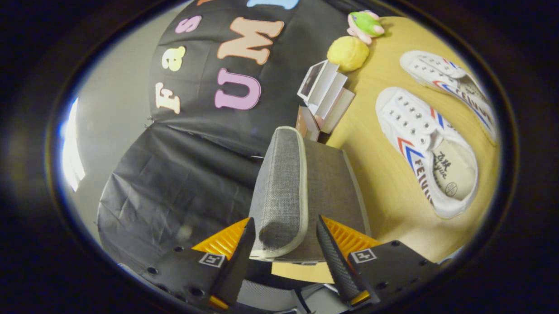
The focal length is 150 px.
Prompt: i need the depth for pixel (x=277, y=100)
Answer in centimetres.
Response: 86.7 cm

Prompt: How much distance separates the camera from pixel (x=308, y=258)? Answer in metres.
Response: 0.127 m

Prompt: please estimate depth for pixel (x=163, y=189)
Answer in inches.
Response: 29.0 in

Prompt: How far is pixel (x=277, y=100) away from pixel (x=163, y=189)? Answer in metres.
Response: 0.999 m

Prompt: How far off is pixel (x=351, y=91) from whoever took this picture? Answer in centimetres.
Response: 37.5 cm

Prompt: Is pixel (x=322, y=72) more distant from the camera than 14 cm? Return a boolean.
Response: True

